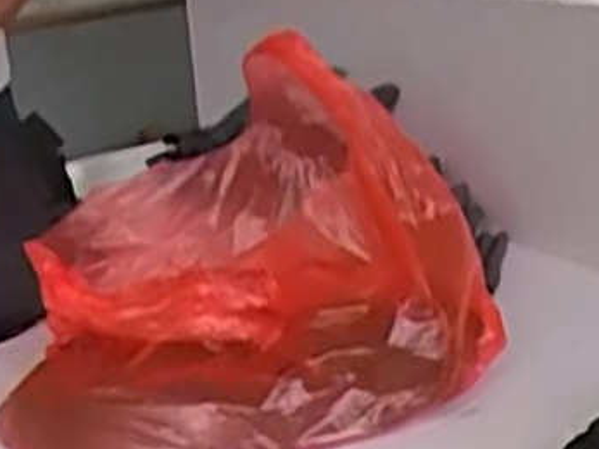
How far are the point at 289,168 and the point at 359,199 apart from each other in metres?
0.196

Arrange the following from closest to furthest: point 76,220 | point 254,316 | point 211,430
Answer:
point 211,430 → point 254,316 → point 76,220

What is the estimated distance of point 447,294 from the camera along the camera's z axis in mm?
968

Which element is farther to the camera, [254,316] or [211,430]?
[254,316]

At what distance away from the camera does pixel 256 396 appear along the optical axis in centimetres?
92.1

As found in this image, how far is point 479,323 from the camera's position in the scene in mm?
979

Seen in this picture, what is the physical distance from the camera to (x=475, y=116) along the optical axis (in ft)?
4.390

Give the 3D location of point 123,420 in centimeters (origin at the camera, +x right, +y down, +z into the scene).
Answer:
(-12.8, 14.3, 91.2)

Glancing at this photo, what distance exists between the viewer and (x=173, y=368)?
95.6 centimetres

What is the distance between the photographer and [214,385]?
3.097 feet

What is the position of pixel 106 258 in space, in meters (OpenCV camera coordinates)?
(-0.175, 0.030, 1.140)

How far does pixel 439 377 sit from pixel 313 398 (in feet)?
0.306

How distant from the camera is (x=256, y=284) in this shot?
1.128m

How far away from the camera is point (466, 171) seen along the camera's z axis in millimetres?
1343

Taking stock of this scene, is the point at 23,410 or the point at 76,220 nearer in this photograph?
the point at 23,410

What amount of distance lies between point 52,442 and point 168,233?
0.869 feet

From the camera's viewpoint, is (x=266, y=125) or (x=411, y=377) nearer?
(x=411, y=377)

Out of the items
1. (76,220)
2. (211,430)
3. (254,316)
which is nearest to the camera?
(211,430)

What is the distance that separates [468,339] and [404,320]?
6.1 centimetres

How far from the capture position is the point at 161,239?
1137mm

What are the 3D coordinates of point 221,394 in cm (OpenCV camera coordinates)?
(-5.8, 12.7, 93.8)

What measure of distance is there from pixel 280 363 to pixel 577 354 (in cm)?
22.3

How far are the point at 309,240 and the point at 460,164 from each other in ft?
1.262
